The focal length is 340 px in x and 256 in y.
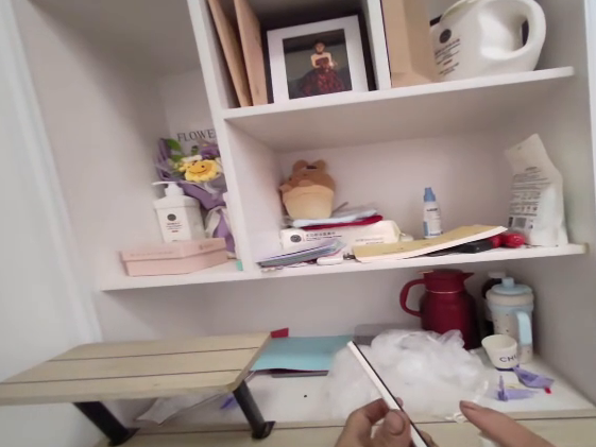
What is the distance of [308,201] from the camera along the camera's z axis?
2.589ft

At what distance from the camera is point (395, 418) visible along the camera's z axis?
214 millimetres

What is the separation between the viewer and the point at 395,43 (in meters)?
0.522

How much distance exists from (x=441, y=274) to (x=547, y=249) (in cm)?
30.1

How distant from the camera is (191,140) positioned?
95.1cm

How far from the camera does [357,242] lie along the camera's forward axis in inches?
29.09

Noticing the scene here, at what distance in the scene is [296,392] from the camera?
0.690 meters

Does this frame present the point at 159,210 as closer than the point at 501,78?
No

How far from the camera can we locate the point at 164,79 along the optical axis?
0.961 m

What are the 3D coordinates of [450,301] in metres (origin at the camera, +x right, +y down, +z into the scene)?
(0.365, 0.250, 0.755)

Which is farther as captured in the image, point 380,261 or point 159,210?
point 159,210

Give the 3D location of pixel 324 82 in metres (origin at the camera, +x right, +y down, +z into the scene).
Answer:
(0.050, -0.338, 0.625)

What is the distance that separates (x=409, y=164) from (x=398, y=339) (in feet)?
1.913

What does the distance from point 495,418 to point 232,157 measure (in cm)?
54.9

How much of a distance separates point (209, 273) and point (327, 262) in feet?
0.735

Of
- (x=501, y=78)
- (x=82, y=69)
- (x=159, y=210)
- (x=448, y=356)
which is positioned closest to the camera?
(x=501, y=78)

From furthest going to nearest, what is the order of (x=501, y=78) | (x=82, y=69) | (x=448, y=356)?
1. (x=82, y=69)
2. (x=448, y=356)
3. (x=501, y=78)

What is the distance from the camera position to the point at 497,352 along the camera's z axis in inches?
25.49

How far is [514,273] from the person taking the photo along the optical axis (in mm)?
759

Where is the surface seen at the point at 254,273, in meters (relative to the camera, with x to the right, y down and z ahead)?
(-0.073, 0.116, 0.589)

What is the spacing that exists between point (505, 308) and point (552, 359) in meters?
0.189

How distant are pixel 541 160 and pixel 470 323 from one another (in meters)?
0.517
